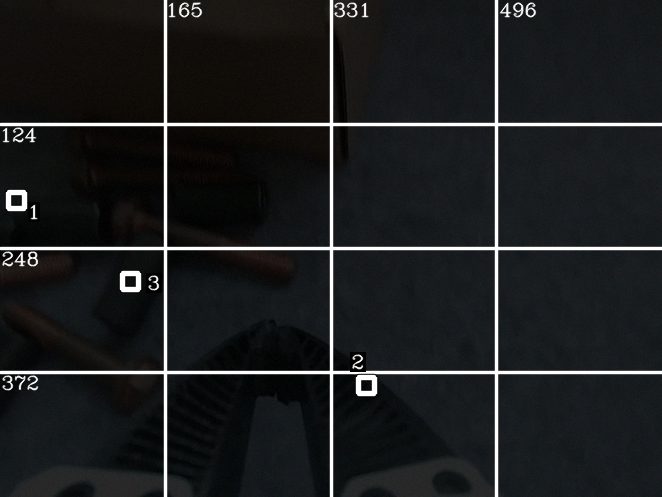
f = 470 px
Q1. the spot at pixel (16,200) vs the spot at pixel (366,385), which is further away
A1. The spot at pixel (16,200)

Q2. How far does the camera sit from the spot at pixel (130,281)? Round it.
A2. 17 cm

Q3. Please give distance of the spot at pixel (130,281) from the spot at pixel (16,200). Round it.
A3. 9 cm

